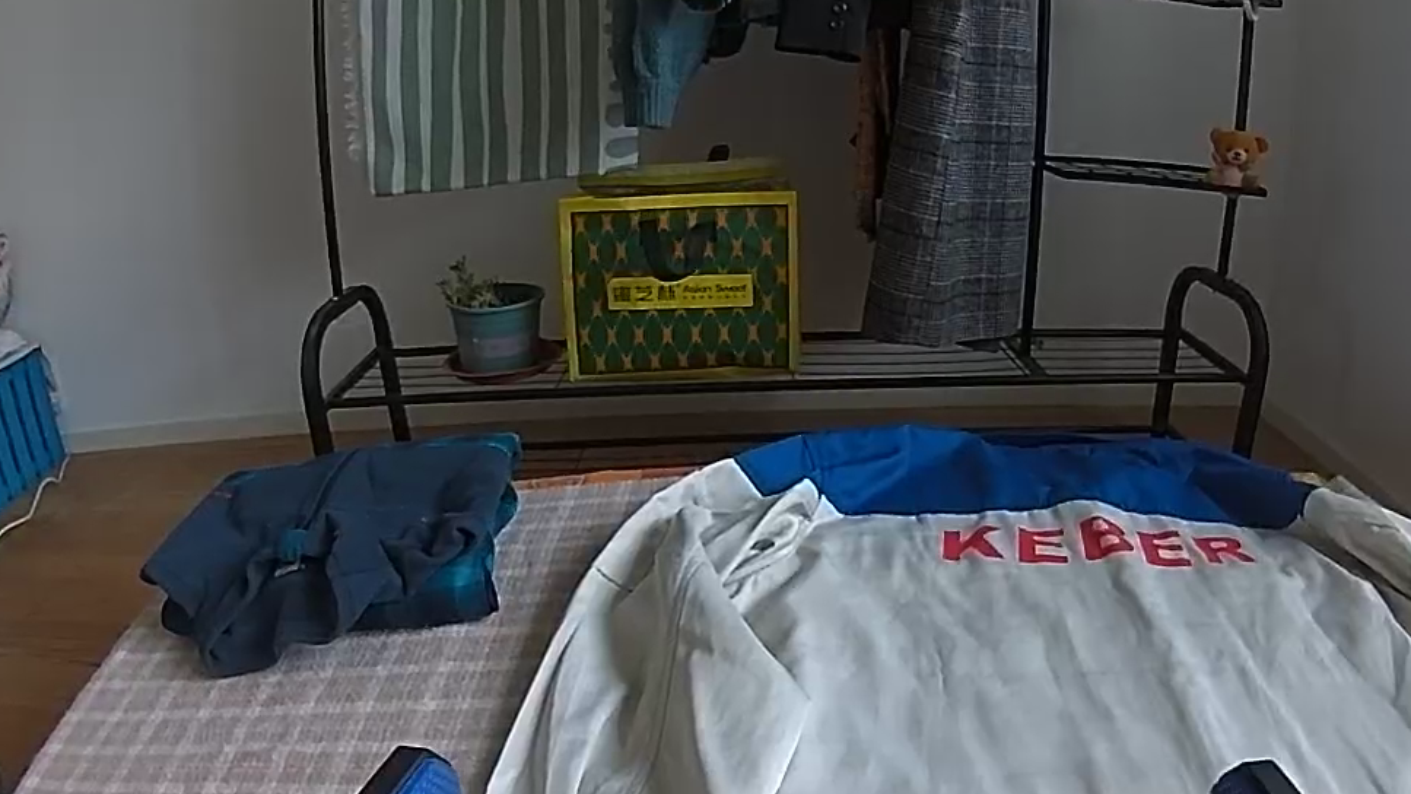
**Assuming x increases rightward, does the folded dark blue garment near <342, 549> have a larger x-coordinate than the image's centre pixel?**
no

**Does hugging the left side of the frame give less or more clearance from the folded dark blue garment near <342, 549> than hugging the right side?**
less

